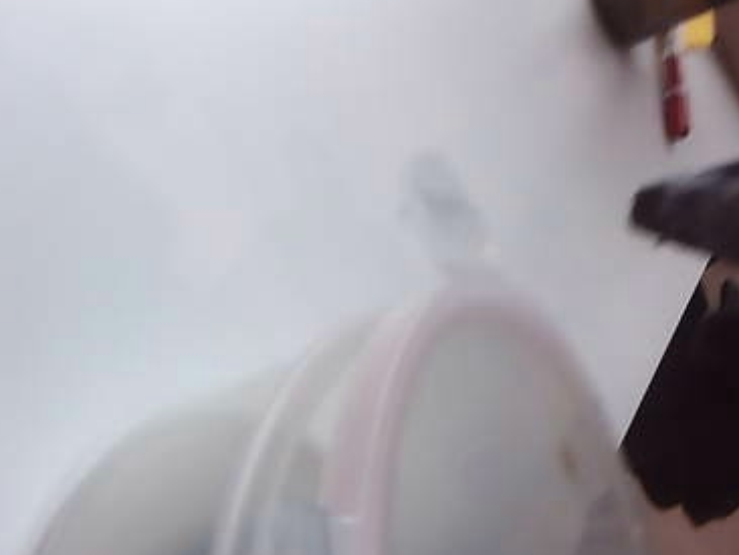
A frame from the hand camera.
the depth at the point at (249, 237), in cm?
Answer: Roughly 28.2 cm from the viewpoint.
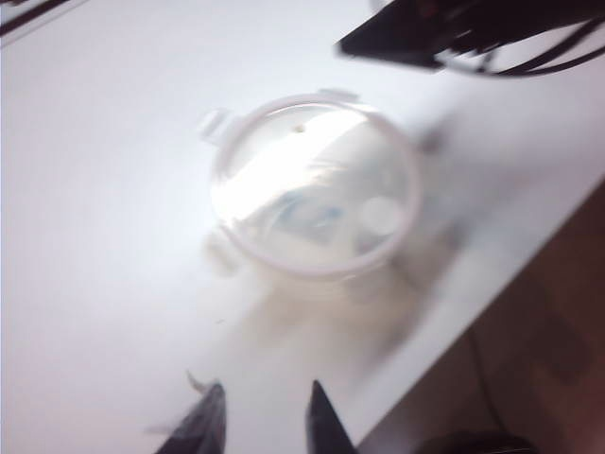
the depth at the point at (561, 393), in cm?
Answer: Roughly 101.8 cm from the viewpoint.
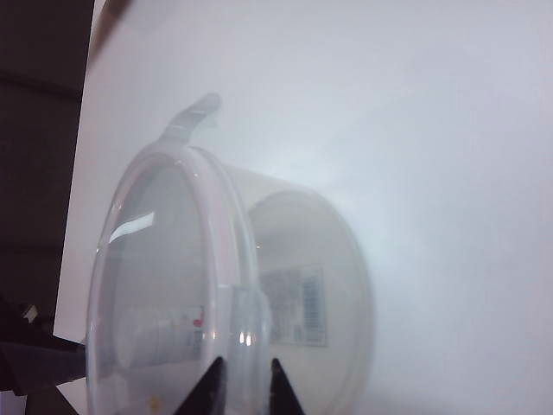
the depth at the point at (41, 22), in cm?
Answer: Roughly 259.7 cm from the viewpoint.
